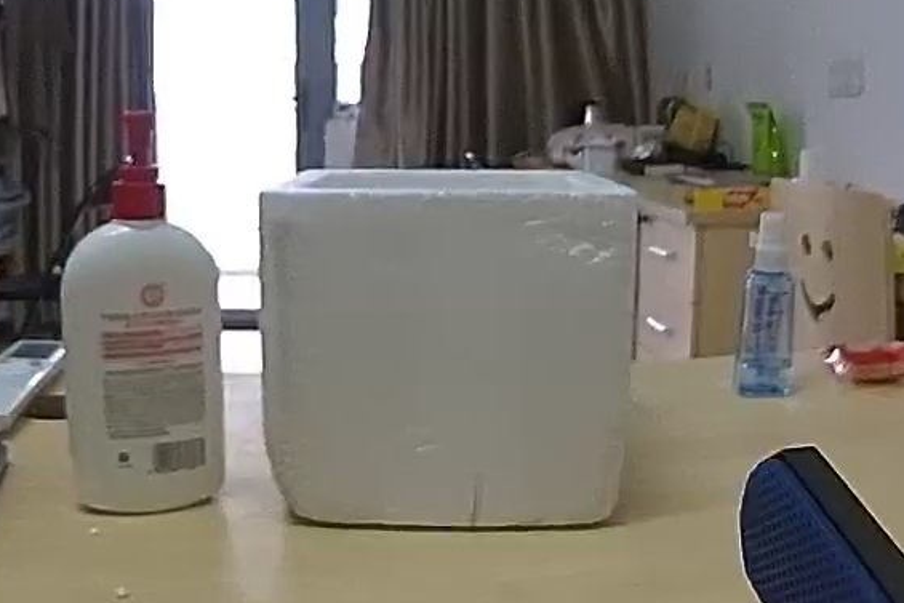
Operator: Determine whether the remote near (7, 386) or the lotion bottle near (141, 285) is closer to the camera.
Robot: The lotion bottle.
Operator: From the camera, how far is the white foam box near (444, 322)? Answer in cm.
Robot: 44 centimeters.
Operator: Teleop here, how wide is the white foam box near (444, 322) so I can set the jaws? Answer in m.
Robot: 0.17 meters.
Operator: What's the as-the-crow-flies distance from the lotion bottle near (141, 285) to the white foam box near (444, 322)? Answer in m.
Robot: 0.14 meters.
